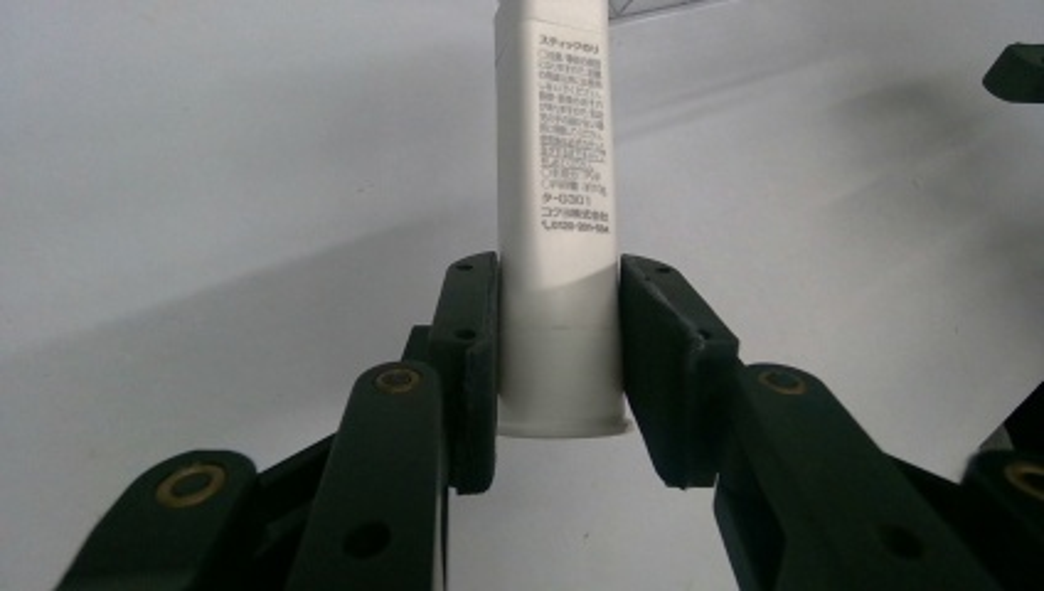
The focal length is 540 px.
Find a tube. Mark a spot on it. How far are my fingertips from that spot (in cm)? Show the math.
Where the fingertips would meet: at (569, 305), depth ≈ 11.2 cm
Tube: at (555, 222), depth ≈ 9.8 cm
Forward = object depth - fingertip depth = 9.8 - 11.2 = -1.4 cm
Right of the fingertips ≈ -0.4 cm
Down from the fingertips ≈ -1.5 cm
Total distance = sqrt(forward^2 + right^2 + down^2) = sqrt((-1.4)^2 + (-0.4)^2 + (-1.5)^2) = 2.1 cm
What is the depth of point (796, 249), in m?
0.219
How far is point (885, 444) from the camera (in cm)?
22.5
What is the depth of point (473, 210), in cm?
16.5
